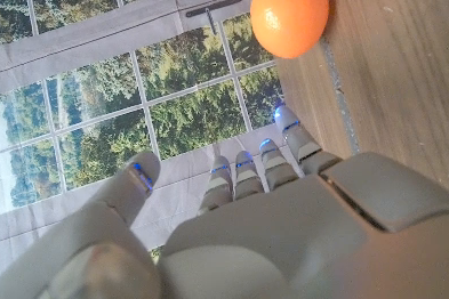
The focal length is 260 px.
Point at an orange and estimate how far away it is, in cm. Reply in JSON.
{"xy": [290, 9], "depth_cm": 21.9}
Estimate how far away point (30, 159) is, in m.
0.521
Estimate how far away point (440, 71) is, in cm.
13.5
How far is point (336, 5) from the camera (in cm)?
22.7
